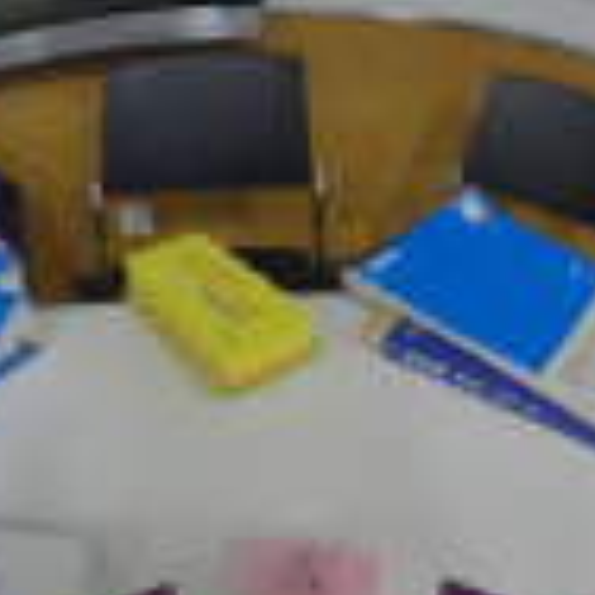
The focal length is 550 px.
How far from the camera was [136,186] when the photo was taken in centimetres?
111.5

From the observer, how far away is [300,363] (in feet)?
1.32

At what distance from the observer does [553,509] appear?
29.8 cm

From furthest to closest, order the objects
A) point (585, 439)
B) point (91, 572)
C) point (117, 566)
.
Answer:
1. point (585, 439)
2. point (117, 566)
3. point (91, 572)

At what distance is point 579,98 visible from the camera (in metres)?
1.05

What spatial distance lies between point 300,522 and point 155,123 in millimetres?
971

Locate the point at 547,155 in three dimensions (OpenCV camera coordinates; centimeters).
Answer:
(54.6, -33.4, 111.5)

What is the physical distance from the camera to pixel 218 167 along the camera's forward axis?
1.13 meters

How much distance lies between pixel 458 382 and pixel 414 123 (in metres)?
1.17

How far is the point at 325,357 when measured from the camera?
41.0 centimetres

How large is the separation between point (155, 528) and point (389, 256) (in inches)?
11.54

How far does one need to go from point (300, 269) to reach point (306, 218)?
36.2 centimetres

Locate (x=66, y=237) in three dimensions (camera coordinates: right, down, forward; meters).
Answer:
(-0.662, -0.191, 1.499)

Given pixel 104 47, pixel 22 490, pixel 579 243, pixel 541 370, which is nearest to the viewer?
pixel 22 490

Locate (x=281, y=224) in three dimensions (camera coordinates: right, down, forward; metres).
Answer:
(-0.044, -0.205, 1.533)

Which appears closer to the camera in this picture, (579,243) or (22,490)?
(22,490)

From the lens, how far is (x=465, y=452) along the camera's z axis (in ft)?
1.10

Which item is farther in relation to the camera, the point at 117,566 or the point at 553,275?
the point at 553,275

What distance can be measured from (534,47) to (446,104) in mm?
309

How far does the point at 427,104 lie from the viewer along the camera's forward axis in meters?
1.38

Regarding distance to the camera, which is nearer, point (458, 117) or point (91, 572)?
point (91, 572)

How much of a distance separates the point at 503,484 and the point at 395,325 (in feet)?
0.48

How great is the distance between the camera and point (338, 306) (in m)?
0.46
